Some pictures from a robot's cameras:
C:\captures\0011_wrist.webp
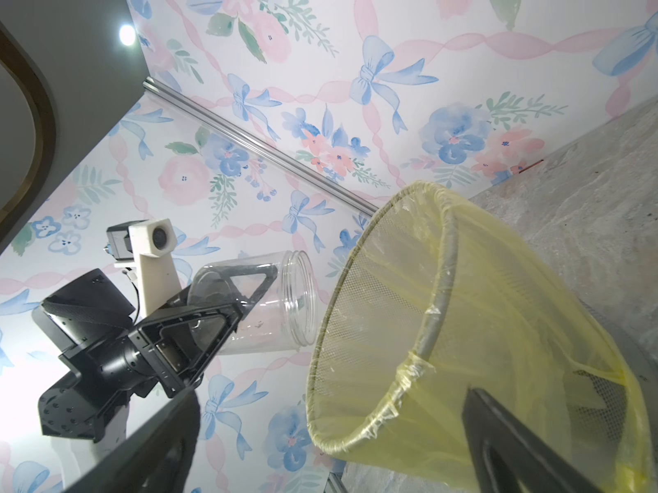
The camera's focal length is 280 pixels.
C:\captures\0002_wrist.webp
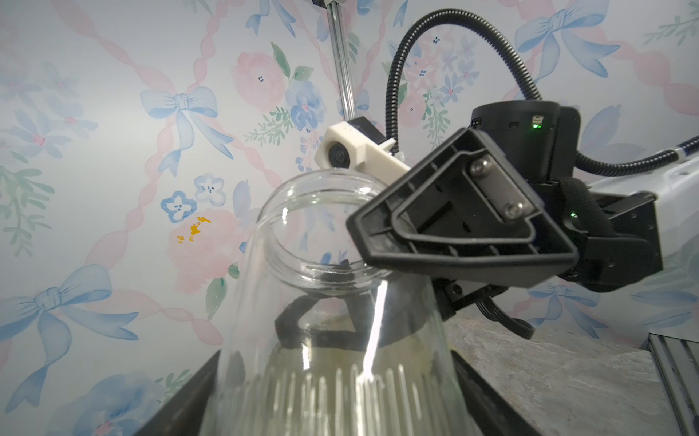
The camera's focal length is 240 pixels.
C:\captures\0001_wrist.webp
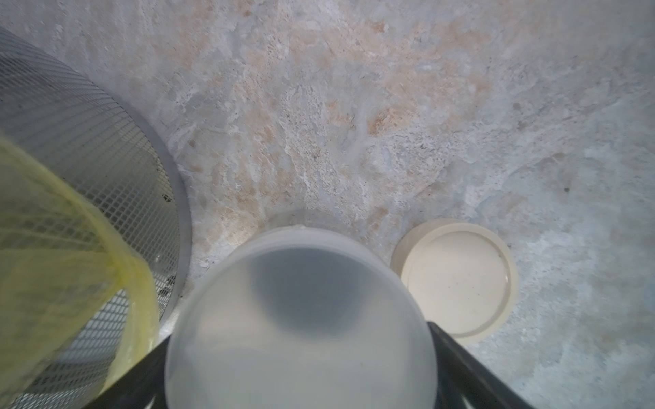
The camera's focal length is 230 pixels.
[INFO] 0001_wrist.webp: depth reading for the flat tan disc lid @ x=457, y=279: 0.16m
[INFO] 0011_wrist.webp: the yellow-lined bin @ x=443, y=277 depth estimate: 0.18m
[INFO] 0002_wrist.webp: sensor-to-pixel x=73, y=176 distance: 0.40m
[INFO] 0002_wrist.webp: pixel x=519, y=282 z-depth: 0.09m
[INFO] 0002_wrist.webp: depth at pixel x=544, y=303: 0.65m
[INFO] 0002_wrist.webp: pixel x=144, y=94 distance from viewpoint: 0.47m
